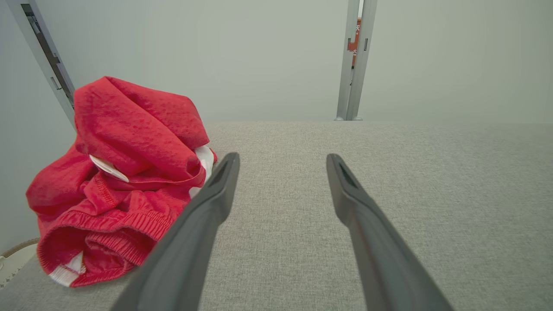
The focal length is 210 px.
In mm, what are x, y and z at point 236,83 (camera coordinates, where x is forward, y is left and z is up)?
(722, 136, 226)

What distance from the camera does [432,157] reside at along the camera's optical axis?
0.312m

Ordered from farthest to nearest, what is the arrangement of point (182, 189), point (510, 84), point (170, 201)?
1. point (510, 84)
2. point (182, 189)
3. point (170, 201)

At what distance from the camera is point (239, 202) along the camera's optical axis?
25.8 cm

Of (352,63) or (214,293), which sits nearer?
(214,293)

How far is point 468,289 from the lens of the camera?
0.167 metres

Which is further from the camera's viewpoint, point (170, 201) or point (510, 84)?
point (510, 84)

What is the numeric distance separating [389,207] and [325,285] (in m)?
0.117

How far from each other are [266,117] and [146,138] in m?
0.598

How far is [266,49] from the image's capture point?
66.2 cm

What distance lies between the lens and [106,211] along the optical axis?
18.9cm

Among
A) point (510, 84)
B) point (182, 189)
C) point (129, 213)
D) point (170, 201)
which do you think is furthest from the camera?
point (510, 84)

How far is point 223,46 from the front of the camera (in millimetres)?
662

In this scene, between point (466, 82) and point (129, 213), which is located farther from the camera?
point (466, 82)

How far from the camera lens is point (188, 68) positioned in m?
0.703

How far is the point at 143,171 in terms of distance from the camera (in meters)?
0.222

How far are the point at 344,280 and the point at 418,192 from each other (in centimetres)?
14.9

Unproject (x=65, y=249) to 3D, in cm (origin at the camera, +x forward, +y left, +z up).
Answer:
(18.4, 19.5, -9.3)

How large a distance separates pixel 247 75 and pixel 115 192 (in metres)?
0.587

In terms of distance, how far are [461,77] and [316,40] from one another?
0.500 meters

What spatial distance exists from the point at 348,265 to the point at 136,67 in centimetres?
84.2

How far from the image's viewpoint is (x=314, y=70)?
689 millimetres

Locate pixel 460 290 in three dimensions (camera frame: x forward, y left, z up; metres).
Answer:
(0.168, -0.155, -0.119)
